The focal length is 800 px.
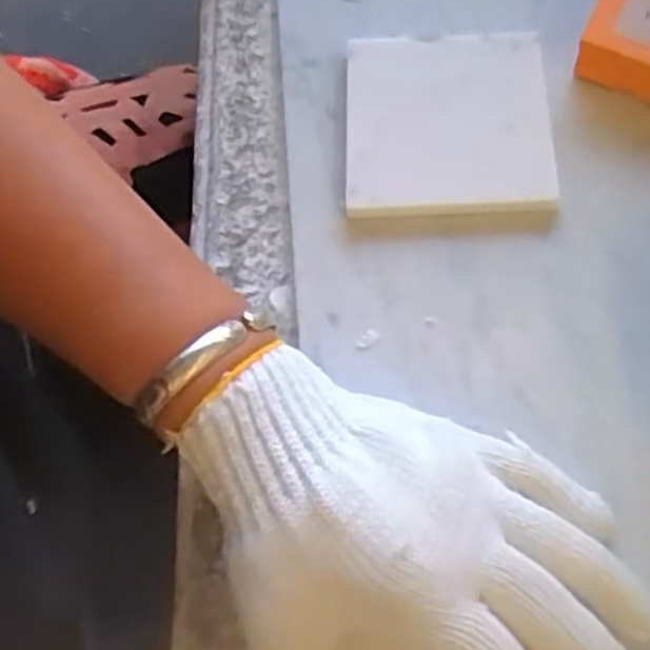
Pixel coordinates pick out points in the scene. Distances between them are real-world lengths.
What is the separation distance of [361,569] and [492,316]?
0.13 m

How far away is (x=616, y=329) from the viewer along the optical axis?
1.127 ft

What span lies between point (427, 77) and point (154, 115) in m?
0.23

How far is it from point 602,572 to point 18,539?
0.30 meters

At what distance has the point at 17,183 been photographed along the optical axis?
0.977 feet

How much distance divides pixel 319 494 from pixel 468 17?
0.873 feet

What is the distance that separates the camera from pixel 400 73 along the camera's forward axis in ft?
1.30

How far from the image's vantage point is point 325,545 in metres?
0.28

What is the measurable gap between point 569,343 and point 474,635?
5.04 inches

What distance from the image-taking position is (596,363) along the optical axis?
1.118 ft

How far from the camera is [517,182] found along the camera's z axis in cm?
37.1

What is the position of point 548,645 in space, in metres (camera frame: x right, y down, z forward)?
(0.078, 0.107, 0.283)

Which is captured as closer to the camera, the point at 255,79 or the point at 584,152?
the point at 584,152

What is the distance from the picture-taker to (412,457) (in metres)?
0.30

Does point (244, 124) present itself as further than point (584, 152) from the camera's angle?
Yes

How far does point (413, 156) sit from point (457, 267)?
62 mm

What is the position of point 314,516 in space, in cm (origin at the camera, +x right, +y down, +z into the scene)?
(-0.2, 6.2, 28.3)

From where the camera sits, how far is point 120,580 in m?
0.50

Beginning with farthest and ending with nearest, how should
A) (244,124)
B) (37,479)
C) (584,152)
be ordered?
(37,479) > (244,124) > (584,152)

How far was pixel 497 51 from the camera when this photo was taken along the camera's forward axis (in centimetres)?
39.3

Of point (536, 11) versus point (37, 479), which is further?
point (37, 479)

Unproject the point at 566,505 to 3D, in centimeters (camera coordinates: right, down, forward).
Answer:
(9.3, 6.7, 30.7)

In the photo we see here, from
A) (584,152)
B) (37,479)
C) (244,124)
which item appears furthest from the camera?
(37,479)
